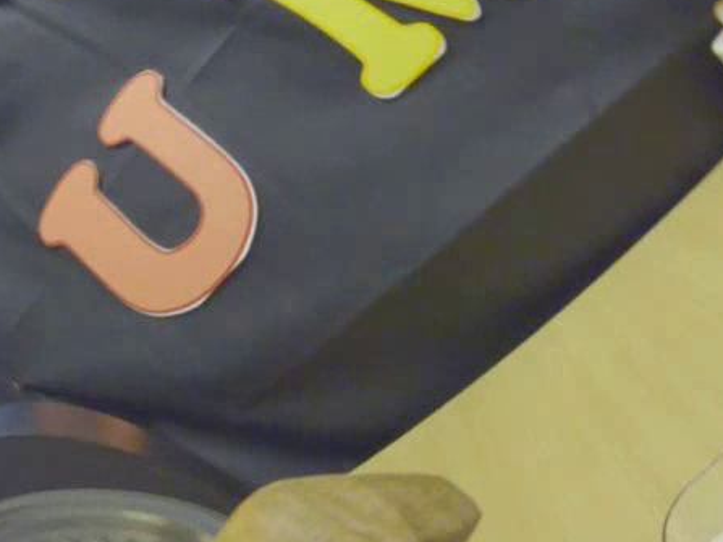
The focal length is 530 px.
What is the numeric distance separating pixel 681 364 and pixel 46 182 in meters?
0.804

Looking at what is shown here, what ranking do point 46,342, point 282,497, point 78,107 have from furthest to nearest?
point 46,342
point 78,107
point 282,497

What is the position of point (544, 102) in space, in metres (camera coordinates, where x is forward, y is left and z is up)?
(0.566, -0.215, 0.228)

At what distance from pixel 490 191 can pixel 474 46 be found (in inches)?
7.67

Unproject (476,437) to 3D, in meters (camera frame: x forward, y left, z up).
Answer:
(0.575, -0.138, -0.205)

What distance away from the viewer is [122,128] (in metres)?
0.624

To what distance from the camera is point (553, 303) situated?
2.188ft

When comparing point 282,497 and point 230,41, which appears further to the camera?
point 230,41

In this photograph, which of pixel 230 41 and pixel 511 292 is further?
pixel 511 292

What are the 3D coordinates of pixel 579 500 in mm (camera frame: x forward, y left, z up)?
(388, -197, -201)

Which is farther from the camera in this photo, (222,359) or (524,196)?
(222,359)

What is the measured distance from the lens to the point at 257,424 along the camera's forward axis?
76.7 centimetres

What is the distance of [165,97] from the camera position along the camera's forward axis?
1.993ft

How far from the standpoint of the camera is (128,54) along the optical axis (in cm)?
58.8

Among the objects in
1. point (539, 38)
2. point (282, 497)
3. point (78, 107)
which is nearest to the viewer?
point (282, 497)

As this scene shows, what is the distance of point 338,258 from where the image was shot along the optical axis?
2.158 ft

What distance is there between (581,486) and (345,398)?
40.5 cm

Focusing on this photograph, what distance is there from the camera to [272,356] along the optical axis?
71.0 centimetres

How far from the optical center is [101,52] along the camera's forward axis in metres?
0.589

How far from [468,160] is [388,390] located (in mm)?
368

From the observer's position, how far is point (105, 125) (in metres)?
0.624

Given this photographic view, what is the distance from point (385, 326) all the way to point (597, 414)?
12.13 inches

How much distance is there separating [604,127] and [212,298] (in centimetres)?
55.7
